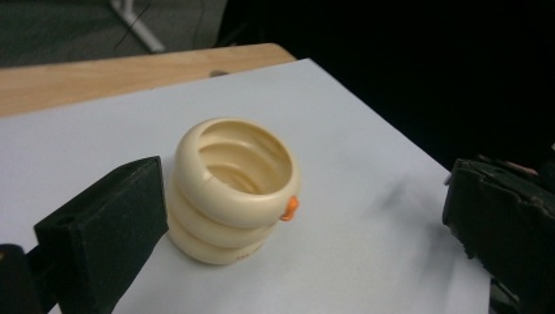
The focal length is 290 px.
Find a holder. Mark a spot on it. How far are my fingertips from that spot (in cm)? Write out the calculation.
Where the fingertips would meet: at (301, 176), depth ≈ 11.4 cm
Holder: at (233, 190), depth ≈ 19.5 cm
Ahead = object depth − fingertip depth = 19.5 − 11.4 = 8.1 cm
Right of the fingertips ≈ -4.0 cm
Down from the fingertips ≈ 1.5 cm
Total distance = √(ahead² + right² + down²) = √(8.1² + (-4.0)² + 1.5²) = 9.2 cm
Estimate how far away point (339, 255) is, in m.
0.32
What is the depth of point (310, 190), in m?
0.37
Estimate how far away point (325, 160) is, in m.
0.43
